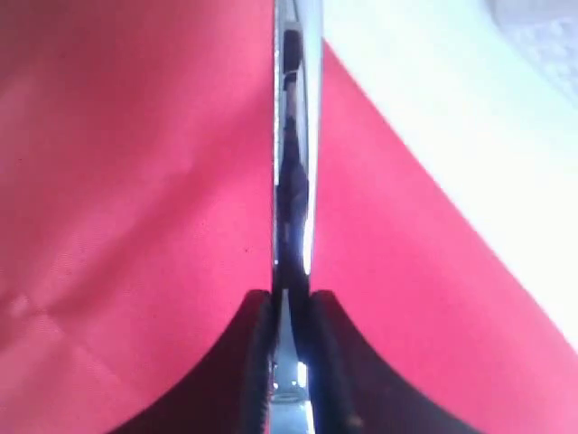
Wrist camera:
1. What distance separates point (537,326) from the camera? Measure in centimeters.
That's 17.8 cm.
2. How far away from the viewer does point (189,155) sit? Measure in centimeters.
Roughly 15.4 cm.
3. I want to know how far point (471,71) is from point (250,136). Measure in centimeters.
About 7.9 cm apart.
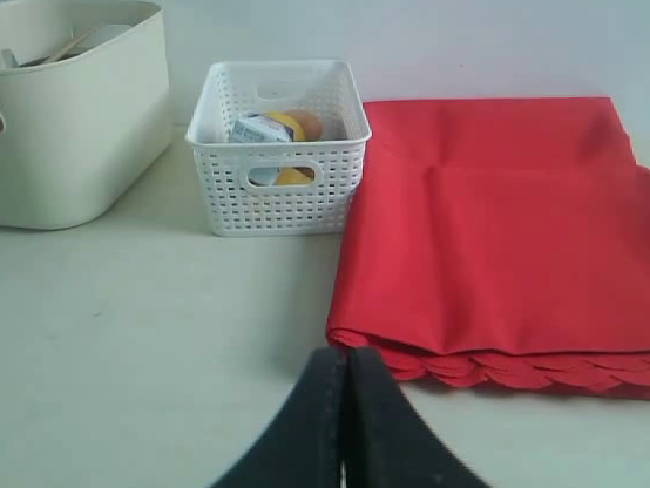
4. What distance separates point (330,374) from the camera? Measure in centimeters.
That's 10.3 cm.
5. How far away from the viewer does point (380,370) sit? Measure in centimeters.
Roughly 10.5 cm.
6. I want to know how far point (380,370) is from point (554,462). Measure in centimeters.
About 25.1 cm apart.
